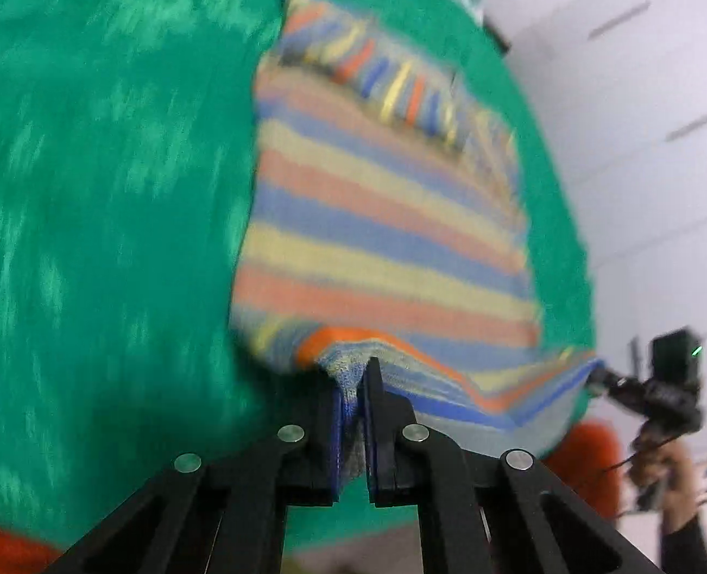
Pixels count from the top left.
Query: Checking: how far is point (374, 206) from my camera right now (cm)?
Result: 23.9 cm.
Query: What's the camera depth reading for point (177, 358) (cm)?
Result: 14.2 cm.
Query: Locate the bright green bedspread with one point. Write "not visible" for anything that's not in the picture.
Result: (81, 203)
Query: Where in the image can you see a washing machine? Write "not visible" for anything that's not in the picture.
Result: not visible
